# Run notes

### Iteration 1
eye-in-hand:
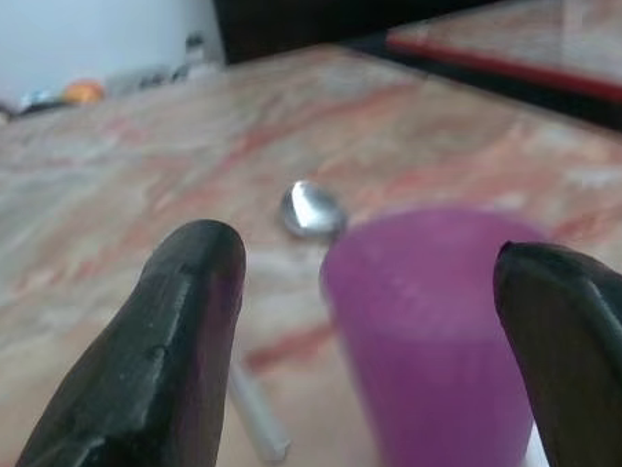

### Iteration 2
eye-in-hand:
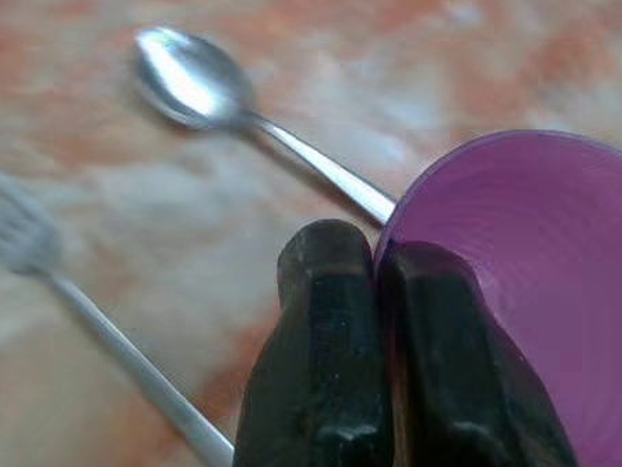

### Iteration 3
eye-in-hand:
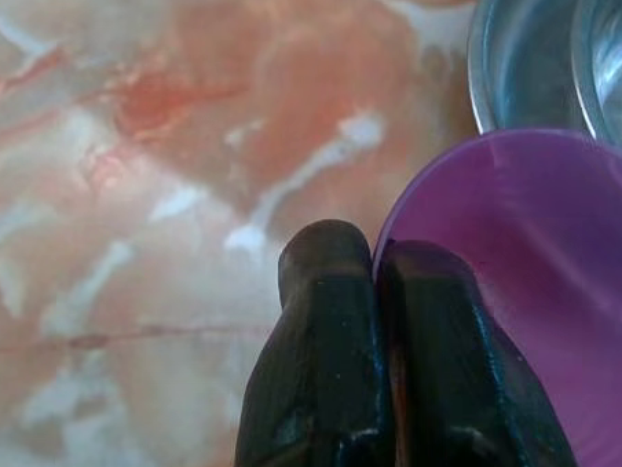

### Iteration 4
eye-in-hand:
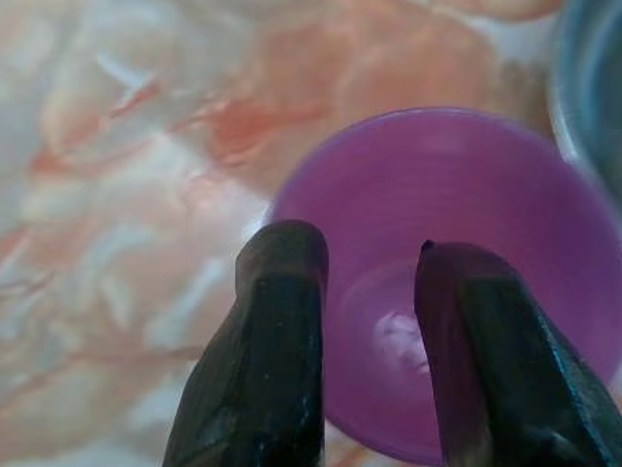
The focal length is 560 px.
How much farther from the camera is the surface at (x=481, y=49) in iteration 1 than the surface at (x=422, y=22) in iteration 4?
52.9 cm
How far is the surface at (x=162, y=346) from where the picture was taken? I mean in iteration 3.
approx. 18.9 cm
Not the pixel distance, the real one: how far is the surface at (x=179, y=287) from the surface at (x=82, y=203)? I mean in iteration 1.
approx. 47.6 cm
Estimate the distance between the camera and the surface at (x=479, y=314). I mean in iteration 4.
approx. 7.2 cm
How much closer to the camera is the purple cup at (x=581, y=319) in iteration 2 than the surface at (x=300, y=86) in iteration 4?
11.0 cm
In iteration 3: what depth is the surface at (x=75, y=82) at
approx. 22.7 cm
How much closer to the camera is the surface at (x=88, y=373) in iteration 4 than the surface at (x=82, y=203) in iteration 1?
30.4 cm
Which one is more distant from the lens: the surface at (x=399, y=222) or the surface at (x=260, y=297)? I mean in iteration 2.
the surface at (x=260, y=297)
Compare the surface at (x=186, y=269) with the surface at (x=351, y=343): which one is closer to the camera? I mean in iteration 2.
the surface at (x=351, y=343)
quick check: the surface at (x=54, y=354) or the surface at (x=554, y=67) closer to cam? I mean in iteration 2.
the surface at (x=54, y=354)
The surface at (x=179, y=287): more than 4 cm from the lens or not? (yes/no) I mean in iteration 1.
yes
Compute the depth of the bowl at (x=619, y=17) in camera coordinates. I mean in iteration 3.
approx. 19.7 cm
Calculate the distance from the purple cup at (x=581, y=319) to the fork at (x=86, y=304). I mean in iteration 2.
approx. 16.6 cm
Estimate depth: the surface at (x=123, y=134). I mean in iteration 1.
approx. 70.0 cm
